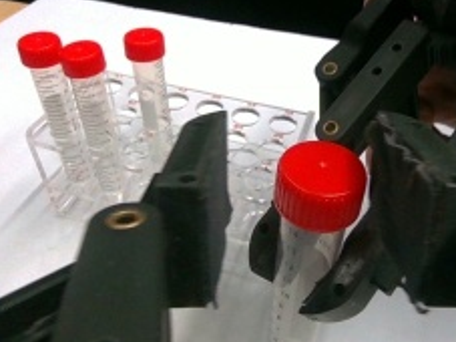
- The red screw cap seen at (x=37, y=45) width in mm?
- 19 millimeters
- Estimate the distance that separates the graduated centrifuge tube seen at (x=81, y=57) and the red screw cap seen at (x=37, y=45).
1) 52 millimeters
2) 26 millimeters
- 2
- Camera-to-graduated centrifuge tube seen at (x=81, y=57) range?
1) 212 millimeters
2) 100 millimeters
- 1
